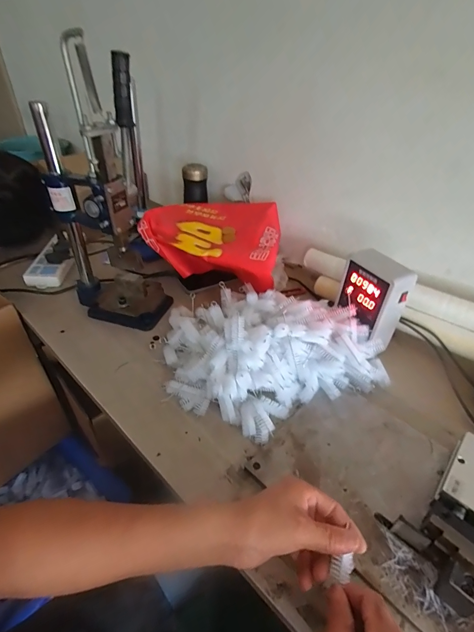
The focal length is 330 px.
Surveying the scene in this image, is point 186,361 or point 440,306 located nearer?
point 186,361

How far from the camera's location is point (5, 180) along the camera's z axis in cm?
79.0

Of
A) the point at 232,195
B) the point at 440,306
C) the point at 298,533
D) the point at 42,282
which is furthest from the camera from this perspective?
the point at 232,195

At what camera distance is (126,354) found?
0.63m

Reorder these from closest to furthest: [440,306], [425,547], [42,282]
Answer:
[425,547] < [440,306] < [42,282]

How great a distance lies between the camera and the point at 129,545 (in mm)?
325

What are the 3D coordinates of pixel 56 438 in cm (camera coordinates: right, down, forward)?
(-51.7, 35.0, 95.6)

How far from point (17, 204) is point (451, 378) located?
105.6 cm

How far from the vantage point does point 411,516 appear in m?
0.41

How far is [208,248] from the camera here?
738 millimetres

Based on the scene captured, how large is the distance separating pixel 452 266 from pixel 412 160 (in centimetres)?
22.5

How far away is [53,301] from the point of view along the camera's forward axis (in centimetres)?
74.5

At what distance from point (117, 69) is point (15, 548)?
0.62 meters

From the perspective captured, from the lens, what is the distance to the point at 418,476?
0.44 m

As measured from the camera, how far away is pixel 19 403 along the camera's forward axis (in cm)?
77.5

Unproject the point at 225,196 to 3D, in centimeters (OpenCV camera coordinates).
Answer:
(-3.4, -35.9, 98.5)

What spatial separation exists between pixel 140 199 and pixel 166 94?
0.33 m

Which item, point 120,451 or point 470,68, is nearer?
point 470,68

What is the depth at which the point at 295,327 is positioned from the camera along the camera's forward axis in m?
0.51

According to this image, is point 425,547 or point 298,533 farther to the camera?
point 425,547

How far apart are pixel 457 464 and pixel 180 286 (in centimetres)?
62.7

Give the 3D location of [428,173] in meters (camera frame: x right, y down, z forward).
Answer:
(0.368, -0.274, 0.628)

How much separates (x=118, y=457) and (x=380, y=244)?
796mm
